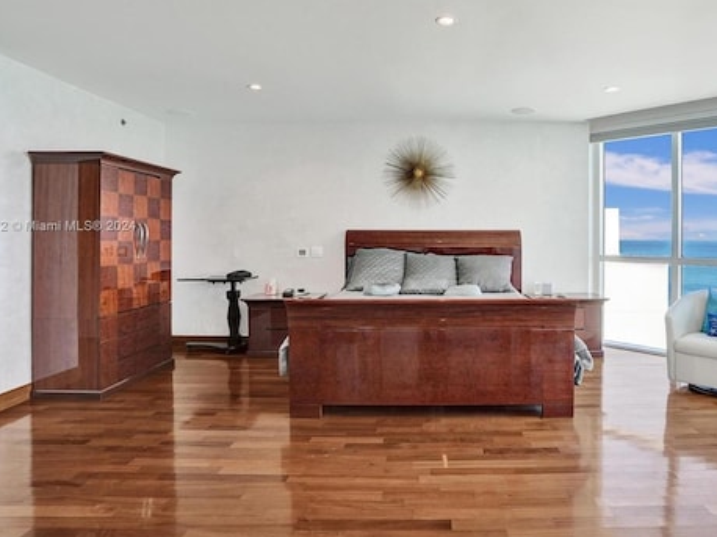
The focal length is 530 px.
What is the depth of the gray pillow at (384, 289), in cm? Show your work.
Edges: (362, 289), (400, 289)
Real size ≈ 35.7 cm
Apparent size = 400 − 362 = 38 px
Depth = focal length × real size ÷ apparent size = 530 × 35.7 ÷ 38 = 497.9 cm
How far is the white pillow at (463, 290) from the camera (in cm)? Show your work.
Edges: (443, 293), (482, 293)
Real size ≈ 37.1 cm
Apparent size = 482 − 443 = 39 px
Depth = focal length × real size ÷ apparent size = 530 × 37.1 ÷ 39 = 504.2 cm
